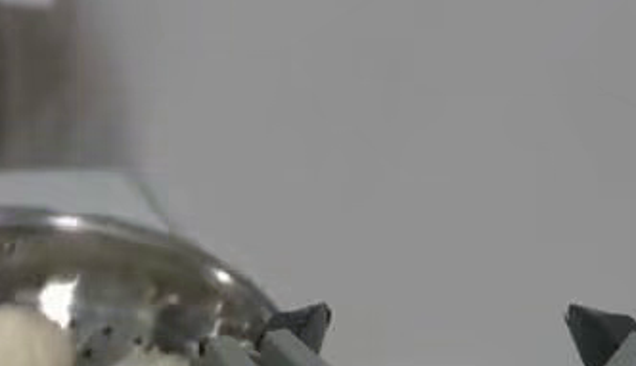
What's the distance to the point at [207, 114] from the camera position?

The camera is separated from the point at [207, 114] by 31.6 in.

Find the distance between the point at [188, 234] and the point at [73, 158].

The distance separating the point at [188, 234] and the point at [73, 158] is roughly 15.8 in.

In the actual world, the point at [207, 114] is how far from the point at [100, 25]?

The 3D distance between the point at [207, 114] and the point at [100, 25] comes to 13.9 in.

